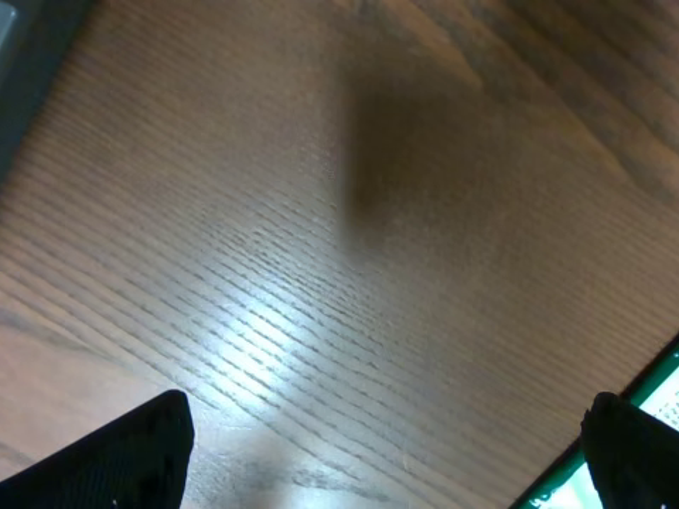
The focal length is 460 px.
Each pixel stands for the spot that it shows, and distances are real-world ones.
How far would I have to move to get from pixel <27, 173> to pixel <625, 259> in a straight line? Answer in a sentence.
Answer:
The estimated distance from pixel <625, 259> to pixel <27, 173> is 253 millimeters.
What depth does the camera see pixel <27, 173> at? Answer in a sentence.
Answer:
The range from the camera to pixel <27, 173> is 201 millimeters.
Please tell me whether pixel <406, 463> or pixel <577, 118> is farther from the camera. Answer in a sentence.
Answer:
When pixel <406, 463> and pixel <577, 118> are compared by camera distance, the farther is pixel <406, 463>.
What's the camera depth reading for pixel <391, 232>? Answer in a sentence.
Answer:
Along the camera's viewing axis, pixel <391, 232> is 192 millimeters out.
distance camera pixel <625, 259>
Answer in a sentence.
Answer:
From the viewpoint of this photo, pixel <625, 259> is 185 millimeters away.
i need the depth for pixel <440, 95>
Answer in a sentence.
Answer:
Pixel <440, 95> is at a depth of 181 millimeters.
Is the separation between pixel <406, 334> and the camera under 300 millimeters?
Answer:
yep
